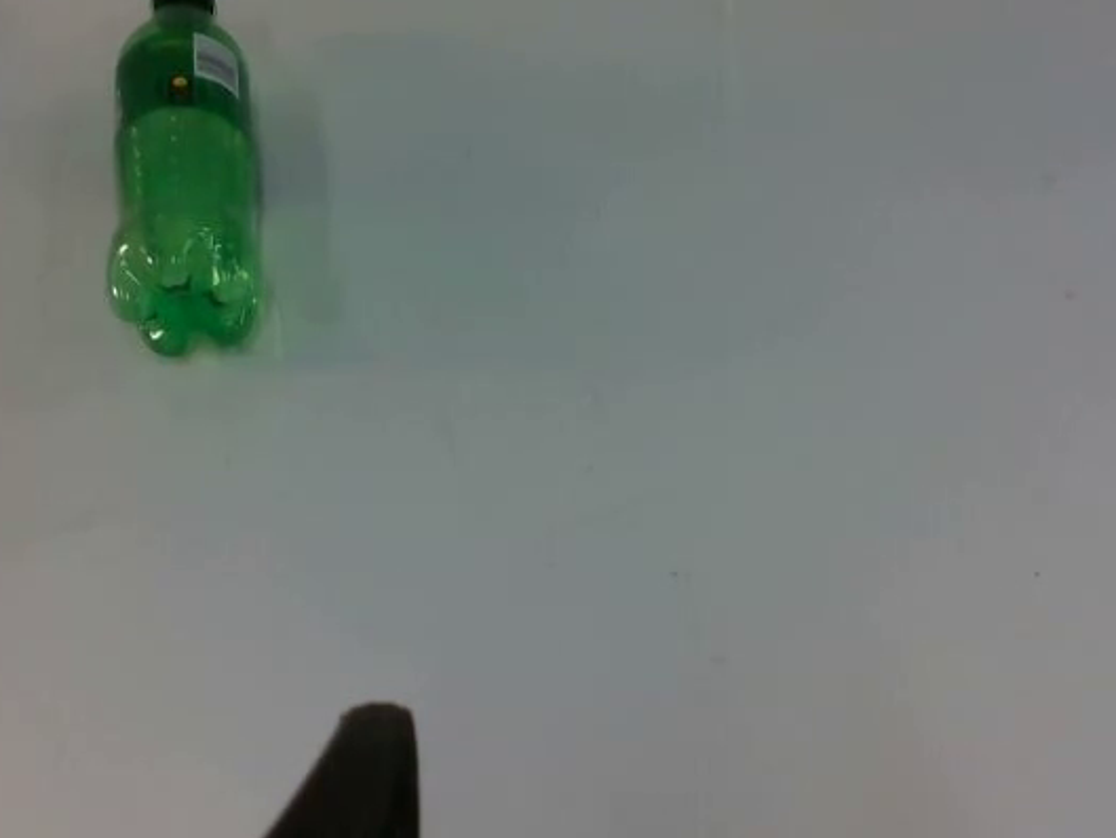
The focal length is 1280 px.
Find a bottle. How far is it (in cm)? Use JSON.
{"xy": [186, 277], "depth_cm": 51.4}
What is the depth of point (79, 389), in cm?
53.8
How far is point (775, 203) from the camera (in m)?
0.597
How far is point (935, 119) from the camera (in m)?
0.632
